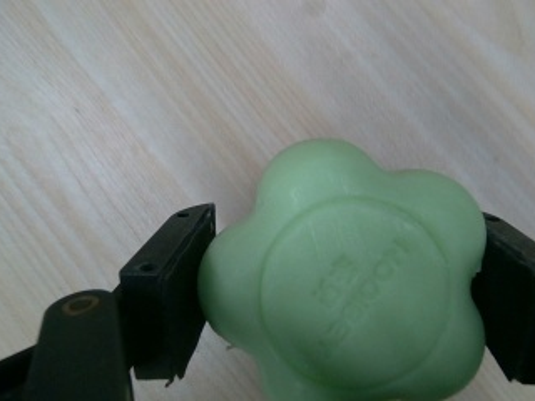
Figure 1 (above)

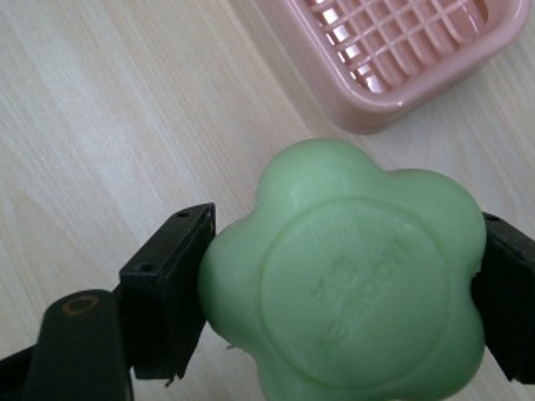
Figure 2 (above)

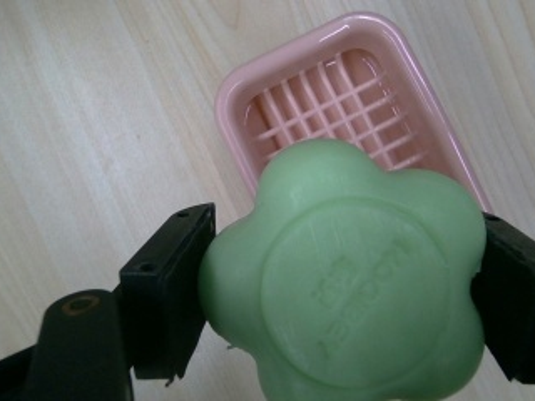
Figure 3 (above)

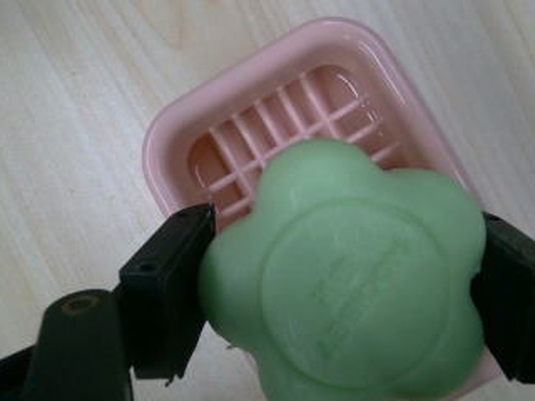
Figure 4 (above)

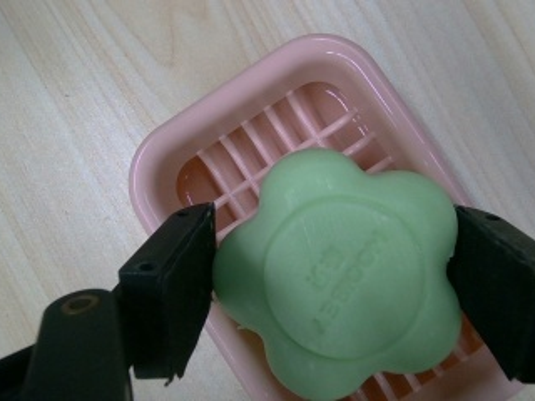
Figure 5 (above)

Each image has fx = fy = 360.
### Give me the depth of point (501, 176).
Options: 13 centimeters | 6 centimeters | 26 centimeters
13 centimeters

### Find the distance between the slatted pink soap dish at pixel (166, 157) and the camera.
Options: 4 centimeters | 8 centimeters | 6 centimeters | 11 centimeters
11 centimeters

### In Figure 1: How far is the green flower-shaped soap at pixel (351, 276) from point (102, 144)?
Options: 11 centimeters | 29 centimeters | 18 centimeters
11 centimeters

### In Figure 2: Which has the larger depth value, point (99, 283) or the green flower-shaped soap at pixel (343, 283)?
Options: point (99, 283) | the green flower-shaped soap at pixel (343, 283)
point (99, 283)

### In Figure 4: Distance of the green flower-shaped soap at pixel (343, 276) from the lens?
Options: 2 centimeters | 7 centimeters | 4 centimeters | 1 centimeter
7 centimeters

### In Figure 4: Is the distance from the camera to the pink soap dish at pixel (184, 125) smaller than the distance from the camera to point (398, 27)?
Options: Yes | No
Yes

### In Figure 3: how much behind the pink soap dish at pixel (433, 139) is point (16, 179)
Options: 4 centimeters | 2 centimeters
4 centimeters

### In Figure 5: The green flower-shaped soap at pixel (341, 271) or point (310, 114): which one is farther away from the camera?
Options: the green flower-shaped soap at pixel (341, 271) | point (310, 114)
point (310, 114)

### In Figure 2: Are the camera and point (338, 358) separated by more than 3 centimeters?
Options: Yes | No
Yes

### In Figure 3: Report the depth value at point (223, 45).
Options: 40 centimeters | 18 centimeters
18 centimeters

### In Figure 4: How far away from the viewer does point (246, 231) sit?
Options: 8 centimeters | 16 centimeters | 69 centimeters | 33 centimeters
8 centimeters

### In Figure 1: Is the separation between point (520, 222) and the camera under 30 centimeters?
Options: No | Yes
Yes

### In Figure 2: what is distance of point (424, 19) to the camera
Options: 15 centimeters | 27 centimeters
15 centimeters

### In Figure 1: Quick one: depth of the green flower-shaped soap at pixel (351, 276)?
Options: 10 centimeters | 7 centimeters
7 centimeters

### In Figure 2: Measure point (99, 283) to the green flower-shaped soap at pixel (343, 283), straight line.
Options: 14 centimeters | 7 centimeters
14 centimeters

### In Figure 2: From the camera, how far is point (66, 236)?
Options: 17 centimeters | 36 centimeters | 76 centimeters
17 centimeters

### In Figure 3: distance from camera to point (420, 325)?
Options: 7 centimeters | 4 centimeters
7 centimeters

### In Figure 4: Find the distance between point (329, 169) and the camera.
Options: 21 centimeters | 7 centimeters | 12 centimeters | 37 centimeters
7 centimeters

